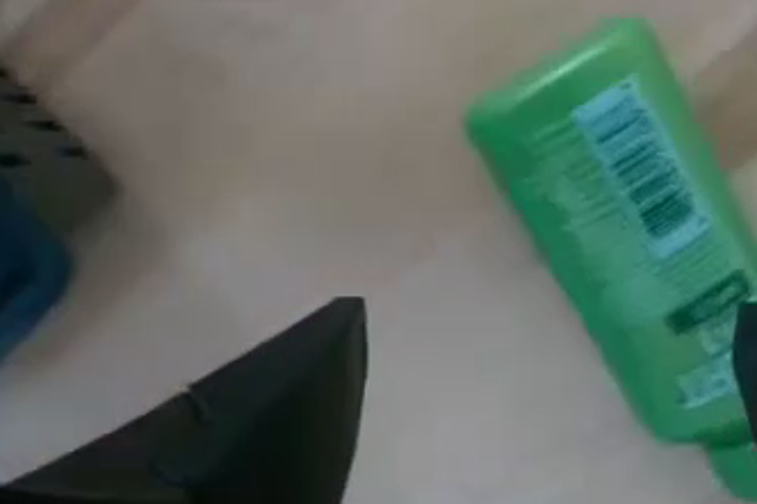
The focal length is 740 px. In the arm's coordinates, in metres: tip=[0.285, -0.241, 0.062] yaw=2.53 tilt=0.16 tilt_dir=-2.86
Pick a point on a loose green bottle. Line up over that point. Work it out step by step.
Loose green bottle: at (639, 247)
Spot straight below the gripper: (505, 255)
Offset right in the picture ≈ 0.020 m
Offset up in the picture ≈ 0.008 m
Picture right, in the arm's axes = (cos(yaw), sin(yaw)) = (cos(2.53), sin(2.53)) = (-0.819, 0.574)
Picture up, in the arm's axes = (-sin(yaw), cos(yaw)) = (-0.574, -0.819)
Move = offset right * picture right + offset up * picture up = 0.020 * (-0.819, 0.574) + 0.008 * (-0.574, -0.819) = (-0.021, 0.005) m
Target = tip + move = (0.285, -0.241) + (-0.021, 0.005) = (0.264, -0.236) m
Length of the move = sqrt((-0.021)^2 + 0.005^2) = 0.022 m
Lined up to begin with (within 0.02 m)? 0.022 >= 0.02, so no
